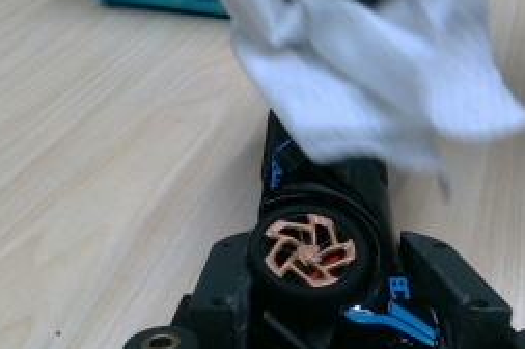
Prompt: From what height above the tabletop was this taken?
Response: Approx. 13.2 centimeters

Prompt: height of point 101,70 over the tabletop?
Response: Approx. 0.0 centimeters

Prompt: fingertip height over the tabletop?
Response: Approx. 3.8 centimeters

